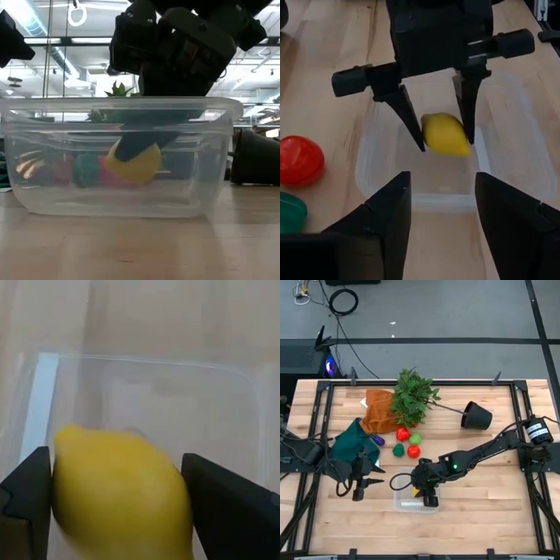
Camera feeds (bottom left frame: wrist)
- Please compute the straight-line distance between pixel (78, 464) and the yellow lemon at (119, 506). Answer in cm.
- 1.6 cm
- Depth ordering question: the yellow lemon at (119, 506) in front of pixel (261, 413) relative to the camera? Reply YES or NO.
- YES
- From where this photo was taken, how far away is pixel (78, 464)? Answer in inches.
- 3.4 in
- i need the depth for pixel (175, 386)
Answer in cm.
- 15.1 cm
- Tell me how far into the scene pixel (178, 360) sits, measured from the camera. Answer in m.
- 0.153 m
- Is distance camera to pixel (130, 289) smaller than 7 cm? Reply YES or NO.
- NO
